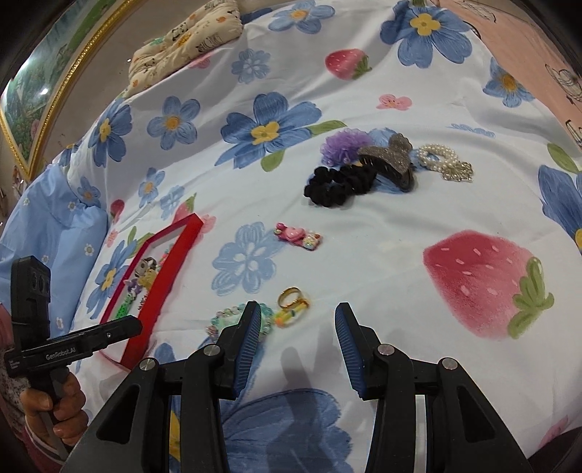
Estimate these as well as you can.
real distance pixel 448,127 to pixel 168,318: 21 inches
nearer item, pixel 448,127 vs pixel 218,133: pixel 448,127
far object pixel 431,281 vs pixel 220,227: pixel 220,227
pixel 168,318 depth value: 10 inches
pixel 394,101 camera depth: 15 inches
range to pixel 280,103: 19 inches
